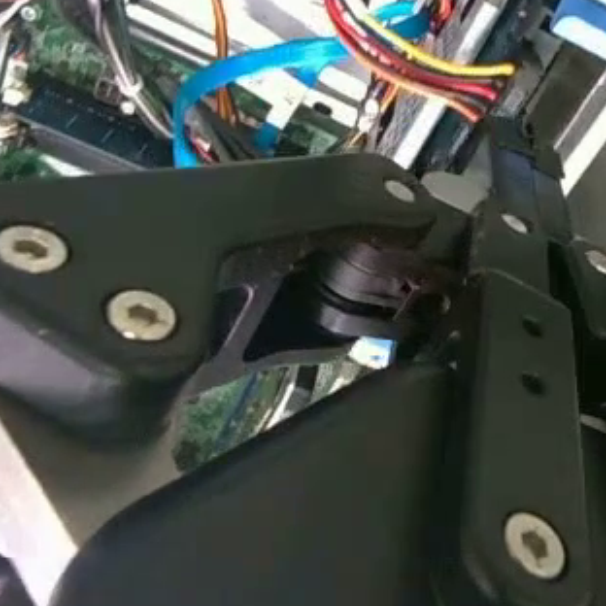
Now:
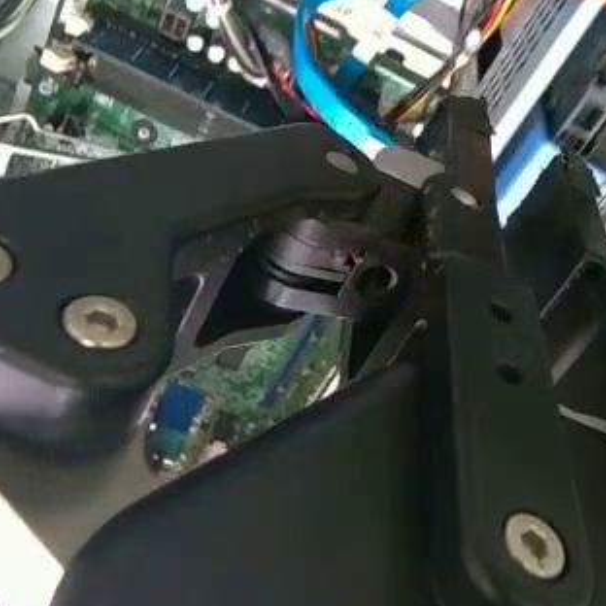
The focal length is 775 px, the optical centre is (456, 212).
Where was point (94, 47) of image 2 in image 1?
[29, 118]
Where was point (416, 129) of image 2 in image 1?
hidden
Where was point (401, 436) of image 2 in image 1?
on the gripper
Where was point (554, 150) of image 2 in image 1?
hidden
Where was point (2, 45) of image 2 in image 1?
out of view
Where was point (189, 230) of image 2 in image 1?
on the gripper
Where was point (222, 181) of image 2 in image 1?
on the gripper
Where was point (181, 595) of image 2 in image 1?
on the gripper
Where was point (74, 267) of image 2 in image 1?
on the gripper
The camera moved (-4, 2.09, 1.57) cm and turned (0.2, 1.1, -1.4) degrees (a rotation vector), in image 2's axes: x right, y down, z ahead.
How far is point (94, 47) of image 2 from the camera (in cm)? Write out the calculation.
In image 1: (29, 118)
Lens distortion: small
Corrected for the turn = (29, 118) rotated by (-0.2, -1.1, 1.4) degrees = (12, 109)
Parallax in x = 12 − 94 = -82 px
Pixels from centre = 12 − 456 = -444 px
Depth = (focal length × move right − pixels from centre × move ahead) ÷ parallax = (775 × (-4) − (-444) × 1.57) ÷ (-82) = (-3100 − (-697.08)) ÷ (-82) = -2402.92 ÷ (-82) = 29.3 cm
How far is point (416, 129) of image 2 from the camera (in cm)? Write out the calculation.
In image 1: hidden, so can't triangulate
Depth by eye ≈ 28.3 cm
